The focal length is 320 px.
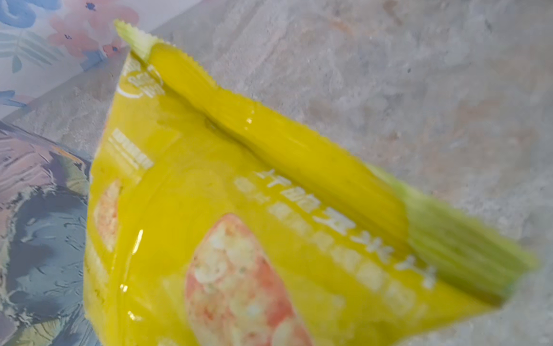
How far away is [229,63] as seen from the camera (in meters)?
0.387

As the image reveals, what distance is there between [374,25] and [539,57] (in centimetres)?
12.5

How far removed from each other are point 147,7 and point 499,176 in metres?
0.442

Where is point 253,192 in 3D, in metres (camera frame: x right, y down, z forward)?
(-0.007, 0.005, 0.085)

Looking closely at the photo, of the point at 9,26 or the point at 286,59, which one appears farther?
the point at 9,26

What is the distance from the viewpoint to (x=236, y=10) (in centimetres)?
40.9

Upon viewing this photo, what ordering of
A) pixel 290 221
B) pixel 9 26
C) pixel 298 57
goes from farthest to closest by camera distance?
pixel 9 26 → pixel 298 57 → pixel 290 221

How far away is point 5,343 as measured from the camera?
0.475 ft

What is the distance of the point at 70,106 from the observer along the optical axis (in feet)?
1.543

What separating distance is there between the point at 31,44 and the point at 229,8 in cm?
31.5

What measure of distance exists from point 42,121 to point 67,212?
414mm

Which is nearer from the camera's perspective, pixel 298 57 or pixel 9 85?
pixel 298 57

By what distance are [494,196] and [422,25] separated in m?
0.151

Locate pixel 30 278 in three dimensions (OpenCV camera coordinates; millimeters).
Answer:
(-136, 54, 151)

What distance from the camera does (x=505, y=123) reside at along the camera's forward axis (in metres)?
0.280

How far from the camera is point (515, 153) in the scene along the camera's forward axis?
27.2 cm

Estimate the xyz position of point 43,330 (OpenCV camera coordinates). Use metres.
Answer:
(-0.145, 0.092, 0.169)

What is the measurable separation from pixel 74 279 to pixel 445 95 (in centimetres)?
31.3

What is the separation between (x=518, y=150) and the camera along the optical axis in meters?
0.271

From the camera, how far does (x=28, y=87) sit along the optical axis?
1.694ft

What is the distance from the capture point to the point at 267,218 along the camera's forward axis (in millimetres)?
80

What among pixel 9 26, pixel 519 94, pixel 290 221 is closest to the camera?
pixel 290 221

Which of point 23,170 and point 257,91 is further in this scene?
point 257,91
